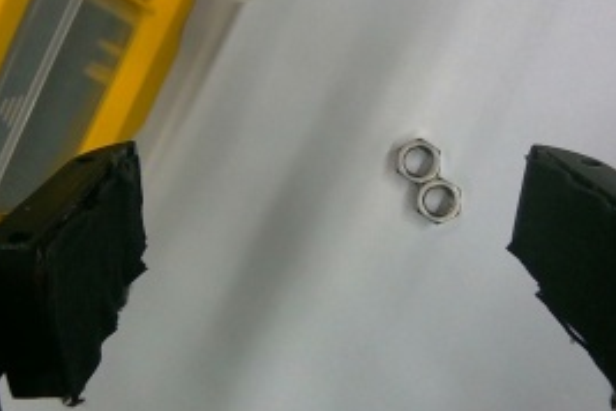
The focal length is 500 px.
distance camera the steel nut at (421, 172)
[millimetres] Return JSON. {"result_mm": 256}
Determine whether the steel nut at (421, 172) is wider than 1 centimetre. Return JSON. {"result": true}
